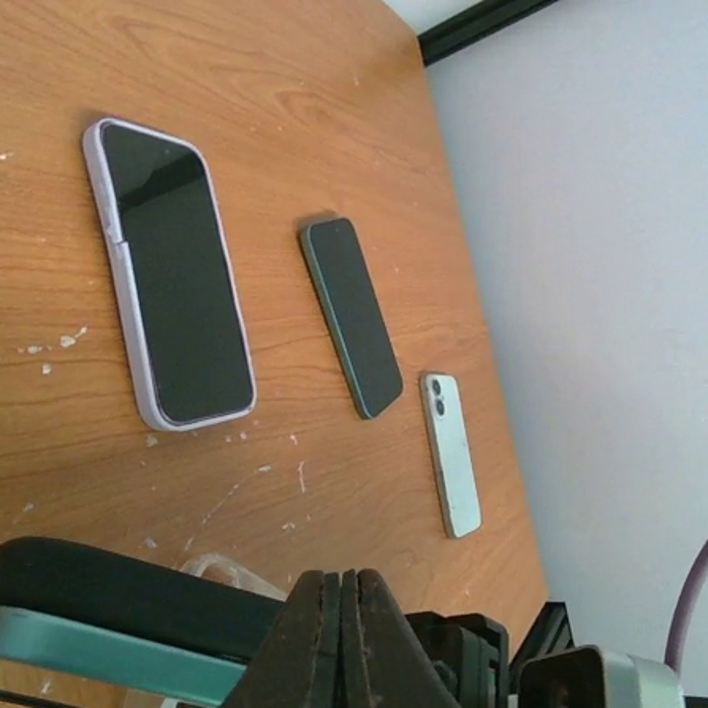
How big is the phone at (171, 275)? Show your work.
Real size ≈ 15.4 cm
Edge pixels: (140, 125), (203, 424)
Size in pixels = √((203 − 140)² + (424 − 125)²) = 306 px
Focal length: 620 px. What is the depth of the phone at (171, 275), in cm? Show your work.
Distance from the camera = focal length × real size ÷ size in pixels = 620 × 15.4 ÷ 306 = 31.2 cm
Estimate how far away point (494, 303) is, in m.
0.78
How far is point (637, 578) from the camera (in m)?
0.72
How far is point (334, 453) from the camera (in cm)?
41.7
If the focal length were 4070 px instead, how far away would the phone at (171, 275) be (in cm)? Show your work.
Distance from the camera = focal length × real size ÷ size in pixels = 4070 × 15.4 ÷ 306 = 204.8 cm
